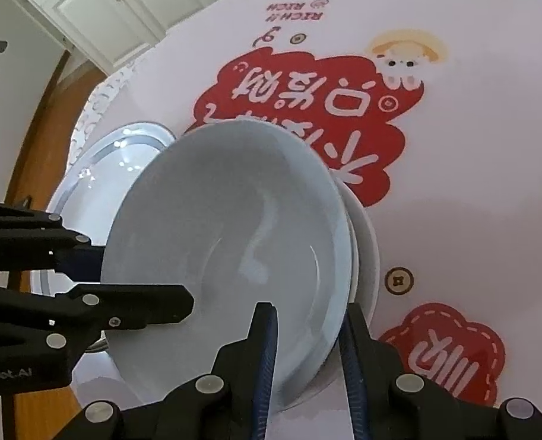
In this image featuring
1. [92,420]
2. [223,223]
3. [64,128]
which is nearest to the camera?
[92,420]

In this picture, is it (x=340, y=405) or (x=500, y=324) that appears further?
(x=340, y=405)

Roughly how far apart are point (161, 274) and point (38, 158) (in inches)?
103.29

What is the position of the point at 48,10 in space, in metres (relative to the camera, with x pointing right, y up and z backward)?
(-1.223, 1.109, -1.456)

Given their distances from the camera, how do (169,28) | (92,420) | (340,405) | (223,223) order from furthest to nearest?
(169,28), (340,405), (223,223), (92,420)

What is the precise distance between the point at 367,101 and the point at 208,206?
0.554 feet

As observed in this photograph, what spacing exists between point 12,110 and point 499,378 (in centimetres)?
317.7

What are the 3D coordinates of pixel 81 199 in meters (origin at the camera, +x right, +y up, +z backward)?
(-0.192, 0.021, -0.335)

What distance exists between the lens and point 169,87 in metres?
0.397

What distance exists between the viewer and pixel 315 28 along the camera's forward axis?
0.332m

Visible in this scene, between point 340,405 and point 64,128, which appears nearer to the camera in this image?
point 340,405

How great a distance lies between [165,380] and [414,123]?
225 millimetres

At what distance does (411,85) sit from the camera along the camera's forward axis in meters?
0.255

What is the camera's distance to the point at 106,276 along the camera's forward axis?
160 mm

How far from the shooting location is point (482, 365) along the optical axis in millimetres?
161

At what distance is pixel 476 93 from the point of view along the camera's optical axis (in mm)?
227

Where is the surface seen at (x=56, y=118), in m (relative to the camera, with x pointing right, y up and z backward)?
(-1.631, 0.756, -2.338)

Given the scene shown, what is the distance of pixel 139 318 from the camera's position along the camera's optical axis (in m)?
0.146

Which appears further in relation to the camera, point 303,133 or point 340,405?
point 303,133

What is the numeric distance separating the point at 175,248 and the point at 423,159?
0.547 feet

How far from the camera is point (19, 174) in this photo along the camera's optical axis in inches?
89.27

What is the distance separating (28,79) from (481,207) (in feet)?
10.954

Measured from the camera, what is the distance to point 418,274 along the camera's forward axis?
0.199m
